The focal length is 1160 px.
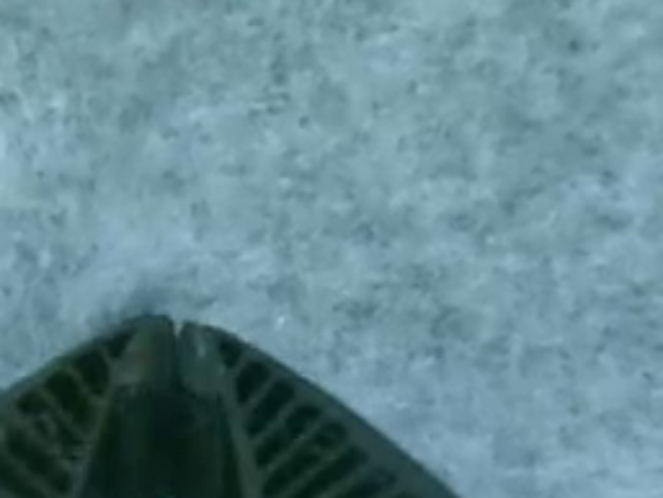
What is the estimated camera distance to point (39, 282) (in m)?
0.146

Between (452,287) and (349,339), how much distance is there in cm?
1.4

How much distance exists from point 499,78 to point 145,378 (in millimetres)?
62

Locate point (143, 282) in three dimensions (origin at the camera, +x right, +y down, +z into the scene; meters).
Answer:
(-0.024, 0.004, 0.145)

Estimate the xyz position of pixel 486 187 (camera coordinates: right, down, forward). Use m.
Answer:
(0.019, -0.008, 0.147)

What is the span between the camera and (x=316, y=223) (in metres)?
0.146

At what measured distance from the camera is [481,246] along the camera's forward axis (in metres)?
0.146

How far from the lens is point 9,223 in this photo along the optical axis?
0.483 feet

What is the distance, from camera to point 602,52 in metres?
0.148

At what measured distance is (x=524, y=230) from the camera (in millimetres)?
146

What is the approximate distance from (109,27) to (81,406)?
5.9cm

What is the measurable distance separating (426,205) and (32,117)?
2.06 inches

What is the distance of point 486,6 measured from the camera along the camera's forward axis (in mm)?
150

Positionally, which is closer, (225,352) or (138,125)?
(225,352)

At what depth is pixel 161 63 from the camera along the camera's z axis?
14.9 centimetres

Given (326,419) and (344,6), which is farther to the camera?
(344,6)

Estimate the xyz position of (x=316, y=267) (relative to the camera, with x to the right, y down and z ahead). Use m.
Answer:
(-0.002, 0.002, 0.145)

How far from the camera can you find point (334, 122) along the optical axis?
148mm

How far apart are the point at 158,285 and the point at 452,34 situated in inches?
1.94

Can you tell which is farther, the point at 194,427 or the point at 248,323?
the point at 248,323
